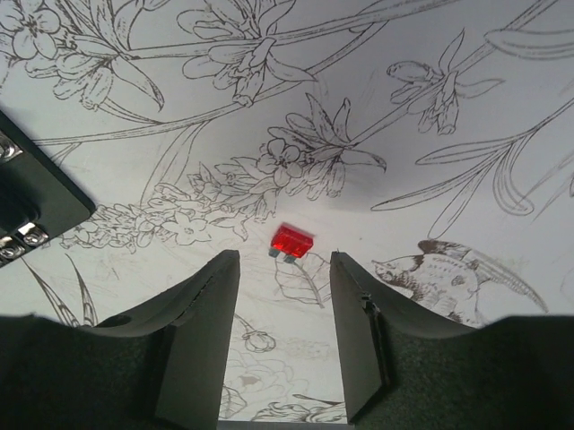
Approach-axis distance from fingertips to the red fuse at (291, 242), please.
21 mm.
